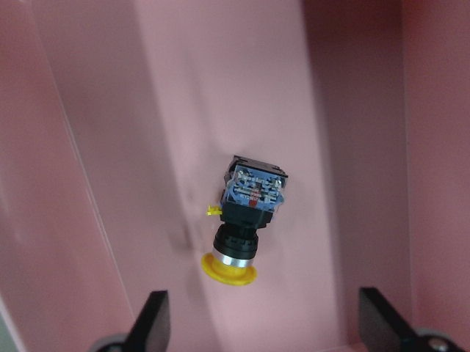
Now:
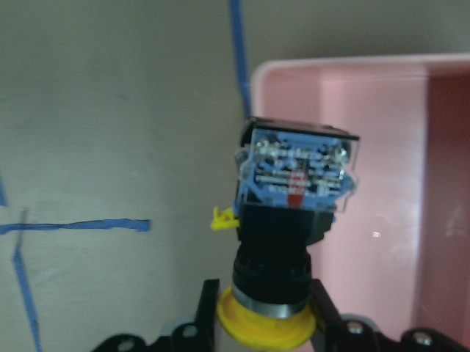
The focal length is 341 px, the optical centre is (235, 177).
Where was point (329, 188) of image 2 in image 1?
moved
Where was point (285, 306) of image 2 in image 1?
moved
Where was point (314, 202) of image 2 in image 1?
moved
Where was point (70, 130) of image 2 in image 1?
out of view
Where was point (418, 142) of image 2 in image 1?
[292, 50]
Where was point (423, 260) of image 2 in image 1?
[336, 221]
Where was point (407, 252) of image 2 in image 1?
[311, 213]
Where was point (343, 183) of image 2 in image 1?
moved
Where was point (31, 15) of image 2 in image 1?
out of view
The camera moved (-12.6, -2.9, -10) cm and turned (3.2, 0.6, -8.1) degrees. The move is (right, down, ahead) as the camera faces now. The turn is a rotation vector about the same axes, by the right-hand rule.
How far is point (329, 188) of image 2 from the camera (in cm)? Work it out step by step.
Same point in image 1: it moved, so can't triangulate
Depth ≈ 11.0 cm
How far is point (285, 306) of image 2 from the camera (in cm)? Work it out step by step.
Same point in image 1: it moved, so can't triangulate
Depth ≈ 11.7 cm
